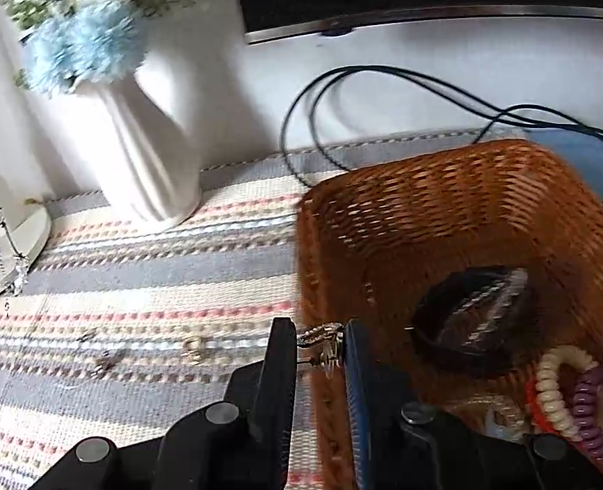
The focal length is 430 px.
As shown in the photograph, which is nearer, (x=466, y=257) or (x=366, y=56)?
(x=466, y=257)

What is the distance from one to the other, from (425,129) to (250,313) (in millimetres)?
264

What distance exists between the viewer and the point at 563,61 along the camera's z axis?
1.151 ft

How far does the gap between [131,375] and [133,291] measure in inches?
3.38

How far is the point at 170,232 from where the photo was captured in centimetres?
39.7

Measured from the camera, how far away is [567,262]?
24.0cm

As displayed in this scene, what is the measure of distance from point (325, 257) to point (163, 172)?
186mm

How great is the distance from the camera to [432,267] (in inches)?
11.23

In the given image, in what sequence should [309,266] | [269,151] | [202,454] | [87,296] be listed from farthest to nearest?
[269,151] > [87,296] > [309,266] > [202,454]

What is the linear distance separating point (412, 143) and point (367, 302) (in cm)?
20.3

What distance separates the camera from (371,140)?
0.437 metres

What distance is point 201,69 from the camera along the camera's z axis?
0.395 metres

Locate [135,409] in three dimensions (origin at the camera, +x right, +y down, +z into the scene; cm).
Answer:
(-11.5, 11.4, 26.5)

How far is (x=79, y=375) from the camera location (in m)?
0.294

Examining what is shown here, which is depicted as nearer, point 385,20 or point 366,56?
point 385,20

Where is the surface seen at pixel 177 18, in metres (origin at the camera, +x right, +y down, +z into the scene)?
(-0.123, -0.216, 0.359)

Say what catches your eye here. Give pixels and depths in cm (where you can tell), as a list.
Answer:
- basket (532, 204): 28.1 cm
- dark hair tie (473, 315)
- cream beaded bracelet (553, 385)

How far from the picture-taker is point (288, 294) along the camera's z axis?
0.313m
